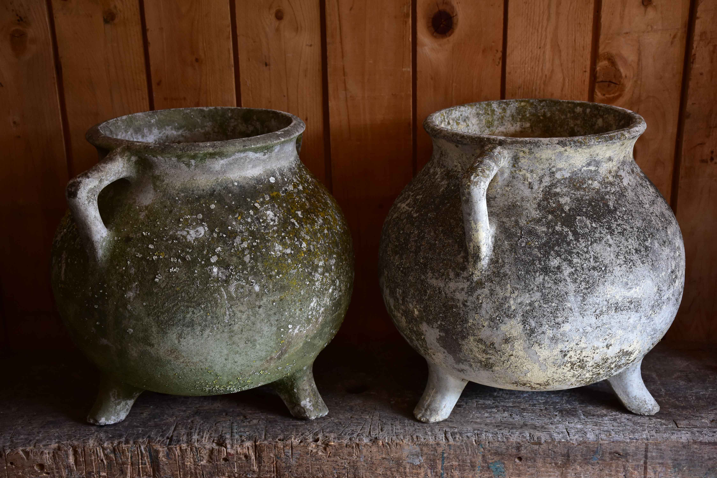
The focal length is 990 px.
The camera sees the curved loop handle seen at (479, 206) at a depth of 123.4cm.
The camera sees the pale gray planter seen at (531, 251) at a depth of 125.2cm.
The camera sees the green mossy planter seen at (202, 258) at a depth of 127.3cm.
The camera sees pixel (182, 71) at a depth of 154.5cm.
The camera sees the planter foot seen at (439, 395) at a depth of 140.1cm.
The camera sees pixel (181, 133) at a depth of 150.1cm.
